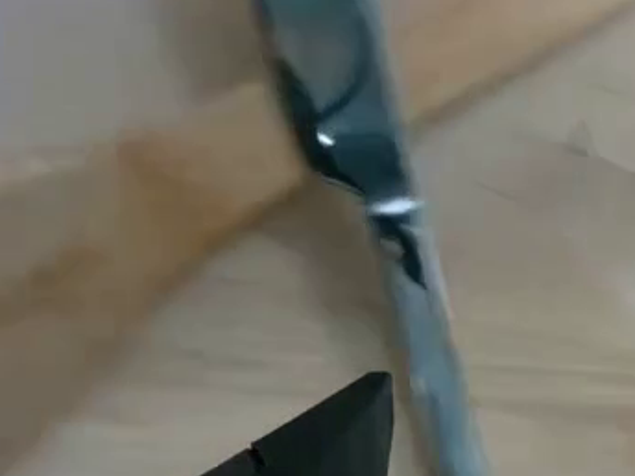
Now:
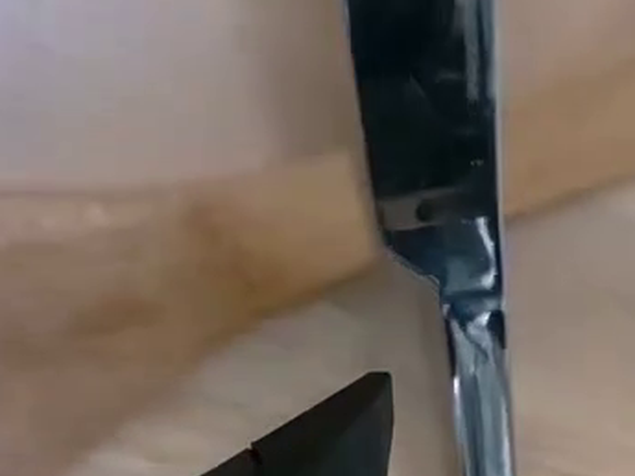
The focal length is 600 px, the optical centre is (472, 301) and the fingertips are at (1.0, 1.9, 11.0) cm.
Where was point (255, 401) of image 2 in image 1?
[215, 340]
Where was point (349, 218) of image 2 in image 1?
[272, 146]
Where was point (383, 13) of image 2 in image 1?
out of view
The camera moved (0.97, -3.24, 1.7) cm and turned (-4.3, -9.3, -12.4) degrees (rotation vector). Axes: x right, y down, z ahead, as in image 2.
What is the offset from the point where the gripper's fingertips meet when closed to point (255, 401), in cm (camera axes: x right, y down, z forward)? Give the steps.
Same point in image 1: (215, 340)
Lens distortion: small
Without the rotation = (215, 340) rotated by (4.3, 9.3, 12.4) degrees = (325, 251)
Disparity in y = 251 - 401 = -150 px
Pixels from centre = 251 - 301 = -50 px
Depth = (focal length * move down - pixels from centre * move ahead) / disparity = (600 * (-3.24) - (-50) * 1.7) / (-150) = (-1944 - (-85)) / (-150) = -1859 / (-150) = 12.4 cm
Right of the camera = (x - centre x) * depth / focal length = (255 - 472) * 12.4 / 600 = -4.5 cm
Down from the camera = (y - centre y) * depth / focal length = (401 - 301) * 12.4 / 600 = 2.1 cm
Offset = (right, down, depth) - fingertips = (-4.5, 2.1, 12.4) - (1.0, 1.9, 11.0) = (-5.5, 0.2, 1.4) cm
Between the fingers? no
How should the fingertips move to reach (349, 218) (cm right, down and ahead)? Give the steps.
Same point in image 1: (272, 146)
Lens distortion: small
Without the rotation = (272, 146) rotated by (4.3, 9.3, 12.4) degrees = (413, 75)
Disparity in y = 75 - 218 = -143 px
Pixels from centre = 75 - 301 = -226 px
Depth = (focal length * move down - pixels from centre * move ahead) / disparity = (600 * (-3.24) - (-226) * 1.7) / (-143) = (-1944 - (-384.2)) / (-143) = -1559.8 / (-143) = 10.9 cm
Right of the camera = (x - centre x) * depth / focal length = (349 - 472) * 10.9 / 600 = -2.2 cm
Down from the camera = (y - centre y) * depth / focal length = (218 - 301) * 10.9 / 600 = -1.5 cm
Offset = (right, down, depth) - fingertips = (-2.2, -1.5, 10.9) - (1.0, 1.9, 11.0) = (-3.2, -3.4, -0.1) cm
Between the fingers? no
